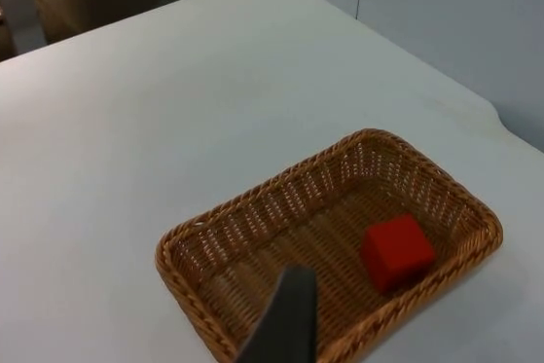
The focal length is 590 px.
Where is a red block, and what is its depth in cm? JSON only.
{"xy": [397, 251], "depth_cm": 54.9}
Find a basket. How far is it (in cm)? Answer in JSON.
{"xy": [222, 260], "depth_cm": 59.0}
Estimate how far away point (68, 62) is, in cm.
85.0
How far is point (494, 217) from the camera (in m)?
0.59
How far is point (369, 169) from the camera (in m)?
0.68
